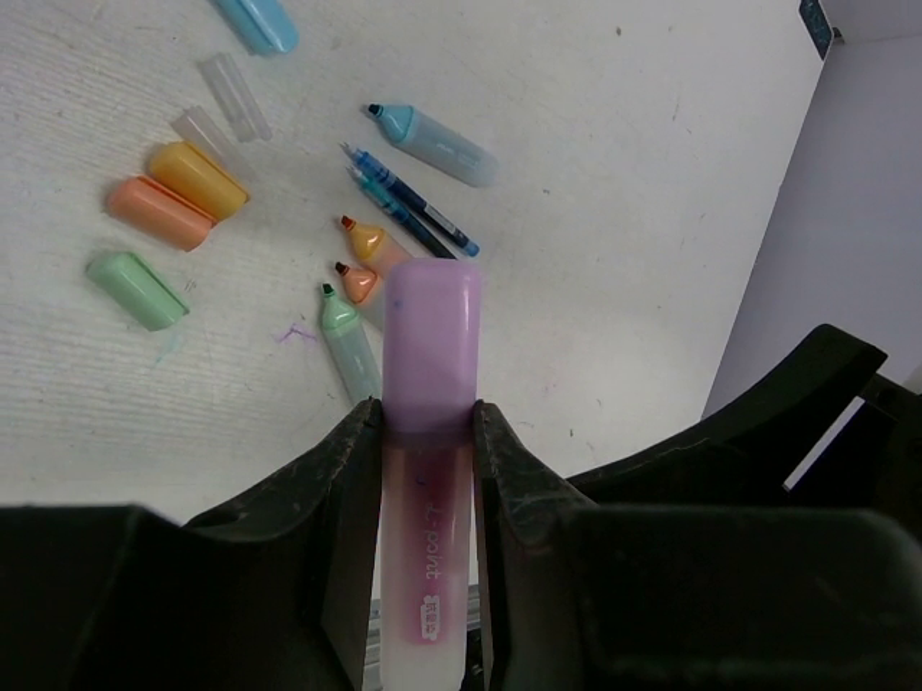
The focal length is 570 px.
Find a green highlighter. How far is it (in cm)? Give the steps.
Position in the image: (123, 274)
Endpoints: (122, 307), (153, 271)
Apparent size = √((153 - 122)² + (307 - 271)²) = 48 px
Real size ≈ 2.2 cm
Distance from the camera = focal length × real size / apparent size = 570 × 2.2 / 48 = 26.1 cm
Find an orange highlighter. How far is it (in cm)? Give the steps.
Position in the image: (379, 252)
Endpoints: (358, 258), (384, 229)
Apparent size = √((384 - 358)² + (258 - 229)²) = 39 px
Real size ≈ 2.3 cm
Distance from the camera = focal length × real size / apparent size = 570 × 2.3 / 39 = 33.6 cm
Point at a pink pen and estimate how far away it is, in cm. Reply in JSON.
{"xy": [434, 294], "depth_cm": 13.2}
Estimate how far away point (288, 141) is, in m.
0.30
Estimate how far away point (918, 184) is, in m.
0.65
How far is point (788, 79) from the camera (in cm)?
64.6
